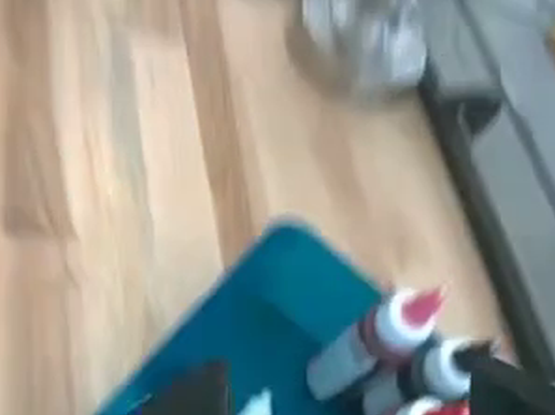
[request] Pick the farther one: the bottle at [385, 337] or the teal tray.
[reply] The teal tray.
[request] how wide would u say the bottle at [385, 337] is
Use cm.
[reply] 3.1cm.
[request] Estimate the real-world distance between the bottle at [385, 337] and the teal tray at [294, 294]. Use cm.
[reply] 8.7cm.
